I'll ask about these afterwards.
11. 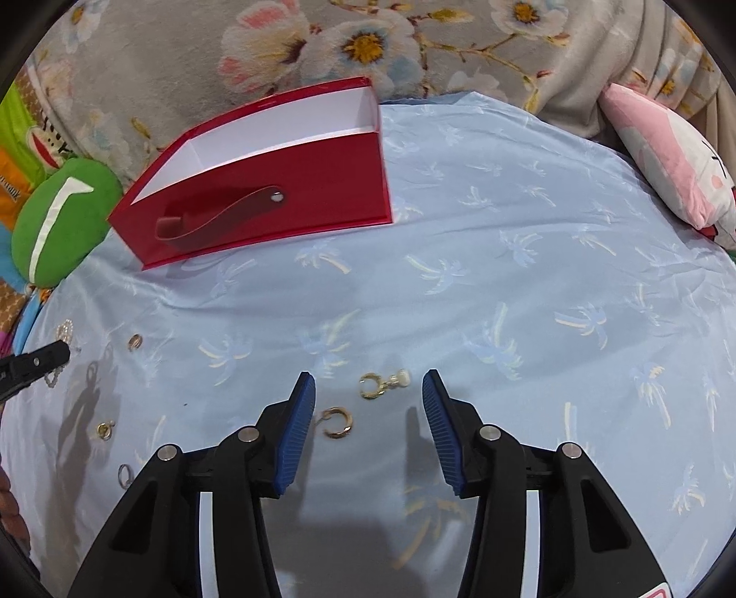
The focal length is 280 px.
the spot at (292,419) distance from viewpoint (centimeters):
9
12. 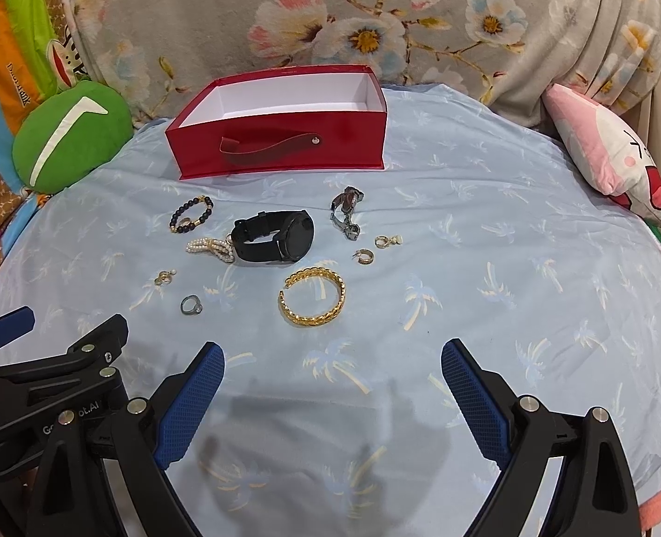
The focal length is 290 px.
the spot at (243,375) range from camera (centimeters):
20
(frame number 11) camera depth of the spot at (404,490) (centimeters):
12
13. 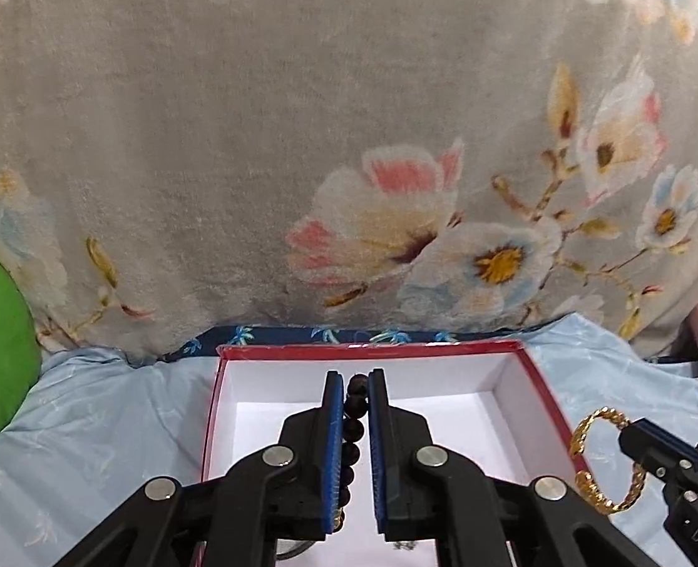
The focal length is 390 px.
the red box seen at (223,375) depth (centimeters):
35
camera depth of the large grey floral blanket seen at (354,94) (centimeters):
30
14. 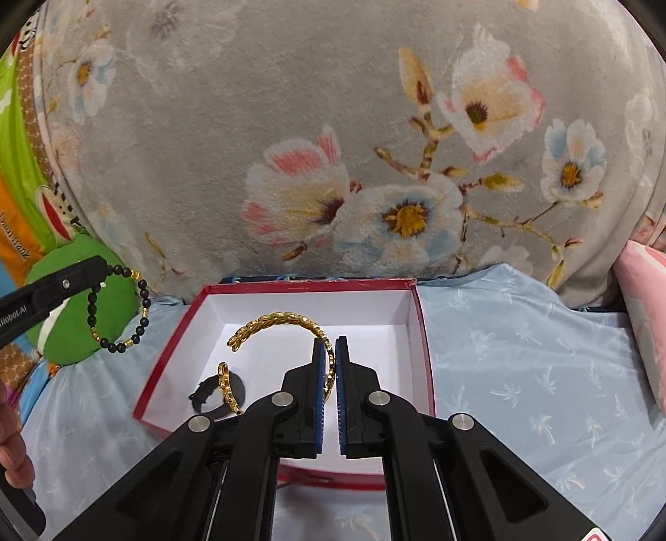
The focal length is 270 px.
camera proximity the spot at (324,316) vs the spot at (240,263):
spot at (324,316)
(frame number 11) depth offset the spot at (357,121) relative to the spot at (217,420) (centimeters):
24
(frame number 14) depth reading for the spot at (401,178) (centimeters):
35
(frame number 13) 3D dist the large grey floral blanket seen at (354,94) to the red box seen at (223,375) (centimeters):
28
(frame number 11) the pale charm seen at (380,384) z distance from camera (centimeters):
16
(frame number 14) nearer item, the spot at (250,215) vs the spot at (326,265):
spot at (250,215)
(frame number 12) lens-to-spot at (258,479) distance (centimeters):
15
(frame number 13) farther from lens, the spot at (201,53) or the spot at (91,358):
spot at (91,358)
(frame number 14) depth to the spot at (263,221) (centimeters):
42
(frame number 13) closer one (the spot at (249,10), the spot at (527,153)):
spot at (249,10)
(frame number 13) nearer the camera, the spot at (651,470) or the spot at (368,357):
spot at (651,470)
